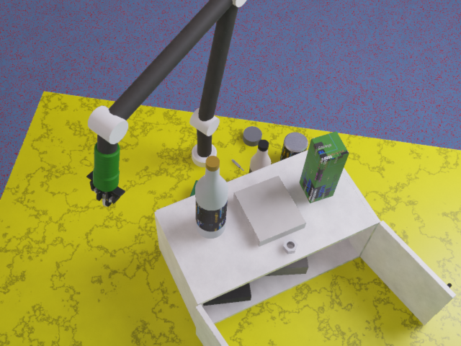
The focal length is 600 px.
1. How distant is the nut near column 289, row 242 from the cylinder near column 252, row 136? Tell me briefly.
About 0.51 m apart.
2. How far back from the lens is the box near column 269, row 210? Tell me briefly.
Somewhere near 1.52 m.
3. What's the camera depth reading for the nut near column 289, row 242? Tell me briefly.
It's roughly 1.50 m from the lens.
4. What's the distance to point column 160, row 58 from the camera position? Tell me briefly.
1.33 m, roughly.
